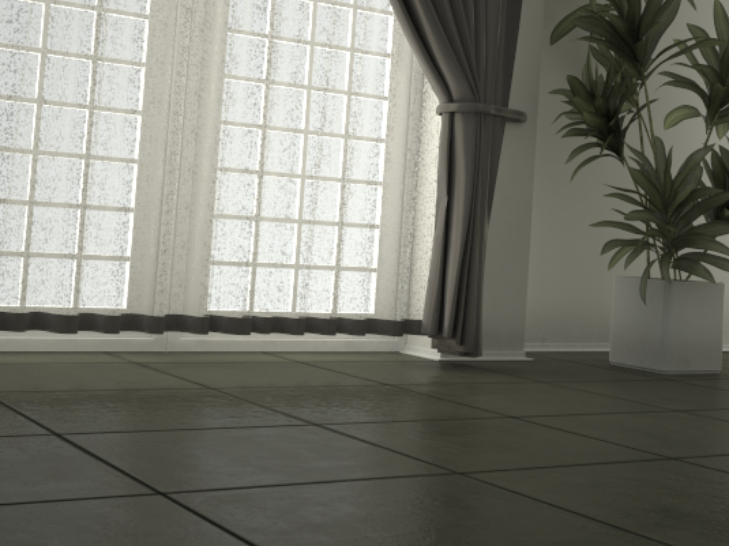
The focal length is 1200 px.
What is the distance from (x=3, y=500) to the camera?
198 centimetres

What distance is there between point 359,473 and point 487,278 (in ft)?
7.93

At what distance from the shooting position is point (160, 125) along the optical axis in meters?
3.94

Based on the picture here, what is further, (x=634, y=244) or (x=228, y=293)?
(x=634, y=244)

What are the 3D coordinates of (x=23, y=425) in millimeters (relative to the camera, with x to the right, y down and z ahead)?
(-729, 324, 2666)

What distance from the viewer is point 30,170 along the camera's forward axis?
3.70m

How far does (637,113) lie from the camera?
4.78 meters

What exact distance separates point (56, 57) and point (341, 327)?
136 cm

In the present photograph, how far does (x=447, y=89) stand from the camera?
4.24m

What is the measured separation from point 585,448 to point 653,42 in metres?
2.28

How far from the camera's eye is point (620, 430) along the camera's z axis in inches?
121

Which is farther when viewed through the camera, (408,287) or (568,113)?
(568,113)

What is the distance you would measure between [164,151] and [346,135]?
0.67 meters

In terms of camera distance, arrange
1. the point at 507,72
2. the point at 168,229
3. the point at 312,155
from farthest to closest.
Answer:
the point at 507,72
the point at 312,155
the point at 168,229

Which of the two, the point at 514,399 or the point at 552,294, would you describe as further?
the point at 552,294

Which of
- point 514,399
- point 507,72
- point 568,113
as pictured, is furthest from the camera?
point 568,113

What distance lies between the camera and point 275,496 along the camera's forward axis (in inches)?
83.0

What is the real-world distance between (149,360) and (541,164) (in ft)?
6.61

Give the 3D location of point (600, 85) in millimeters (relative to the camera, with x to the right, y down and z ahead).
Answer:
(969, -770, 4861)

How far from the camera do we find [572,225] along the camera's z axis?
17.3ft

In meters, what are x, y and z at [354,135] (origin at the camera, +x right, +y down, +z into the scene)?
(-0.03, -0.48, 4.22)

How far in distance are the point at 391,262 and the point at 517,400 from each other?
0.99 meters

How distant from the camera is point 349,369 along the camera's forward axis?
4.09 m
